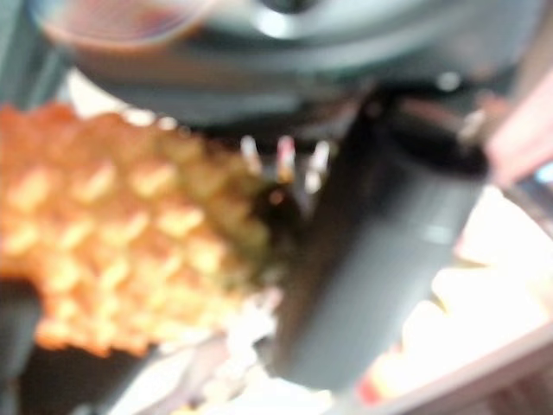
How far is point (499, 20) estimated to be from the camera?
0.130ft

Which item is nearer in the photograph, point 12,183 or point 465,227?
point 465,227

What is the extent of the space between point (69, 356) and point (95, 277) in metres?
0.07

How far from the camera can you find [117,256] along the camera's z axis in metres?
0.09

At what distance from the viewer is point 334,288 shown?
0.06 metres

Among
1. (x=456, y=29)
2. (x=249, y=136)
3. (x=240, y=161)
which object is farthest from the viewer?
(x=240, y=161)

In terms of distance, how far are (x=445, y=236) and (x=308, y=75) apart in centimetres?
3.6

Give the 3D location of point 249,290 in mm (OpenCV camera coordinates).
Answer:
(-15, 28, 102)

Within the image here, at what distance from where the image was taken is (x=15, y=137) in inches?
3.39

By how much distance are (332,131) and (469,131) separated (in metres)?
0.03

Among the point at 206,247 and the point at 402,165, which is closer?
the point at 402,165

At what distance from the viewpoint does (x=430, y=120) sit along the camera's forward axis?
0.05m

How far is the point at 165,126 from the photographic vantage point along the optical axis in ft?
0.30

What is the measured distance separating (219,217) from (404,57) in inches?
2.86

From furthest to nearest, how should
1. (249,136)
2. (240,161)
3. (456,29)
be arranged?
(240,161)
(249,136)
(456,29)

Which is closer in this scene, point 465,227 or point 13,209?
point 465,227

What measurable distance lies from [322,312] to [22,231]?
0.319 ft

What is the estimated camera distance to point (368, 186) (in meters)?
0.05

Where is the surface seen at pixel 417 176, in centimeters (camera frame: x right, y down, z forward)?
(2.0, -0.6, 4.1)

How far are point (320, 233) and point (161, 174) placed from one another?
0.06m

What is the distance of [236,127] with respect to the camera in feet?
0.21

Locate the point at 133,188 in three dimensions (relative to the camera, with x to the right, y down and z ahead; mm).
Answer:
(-51, -10, 86)

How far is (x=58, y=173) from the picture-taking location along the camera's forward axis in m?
0.08
